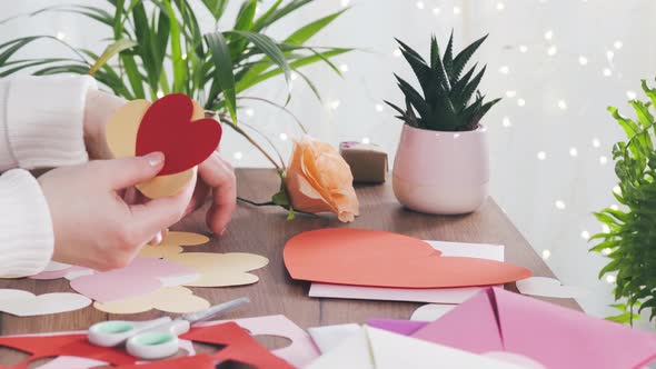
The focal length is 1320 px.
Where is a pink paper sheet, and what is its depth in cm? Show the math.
Pixel: (417, 292)
Opposite edges: (308, 295), (502, 259)
Apparent span = √((502 - 308)² + (295 - 259)²) = 197 px
Real span ≈ 16.9 cm
Distance = focal length × real span / apparent span = 1320 × 16.9 / 197 = 113.2 cm
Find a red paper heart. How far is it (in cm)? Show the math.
Pixel: (387, 261)
Opposite edges: (282, 252), (529, 275)
Apparent span = √((529 - 282)² + (275 - 252)²) = 248 px
Real span ≈ 22.6 cm
Distance = focal length × real span / apparent span = 1320 × 22.6 / 248 = 120.3 cm
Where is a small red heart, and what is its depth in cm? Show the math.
Pixel: (177, 133)
Opposite edges: (141, 119), (215, 149)
Apparent span = √((215 - 141)² + (149 - 119)²) = 80 px
Real span ≈ 6.6 cm
Distance = focal length × real span / apparent span = 1320 × 6.6 / 80 = 108.9 cm
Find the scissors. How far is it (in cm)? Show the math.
Pixel: (153, 331)
Opposite edges: (92, 343), (249, 301)
Apparent span = √((249 - 92)² + (343 - 301)²) = 163 px
Real span ≈ 12.3 cm
Distance = focal length × real span / apparent span = 1320 × 12.3 / 163 = 99.6 cm
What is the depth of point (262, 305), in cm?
110.6
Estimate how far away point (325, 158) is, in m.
1.353
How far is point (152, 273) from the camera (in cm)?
116.7
